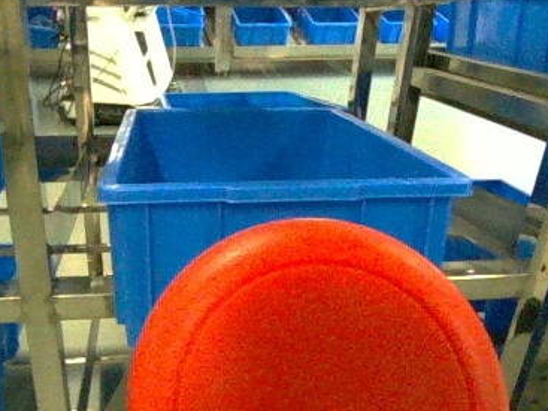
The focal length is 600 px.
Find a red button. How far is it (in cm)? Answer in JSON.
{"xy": [321, 384], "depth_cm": 6.3}
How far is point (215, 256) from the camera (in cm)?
6.9
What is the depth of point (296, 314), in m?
0.063
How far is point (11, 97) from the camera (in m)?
0.619
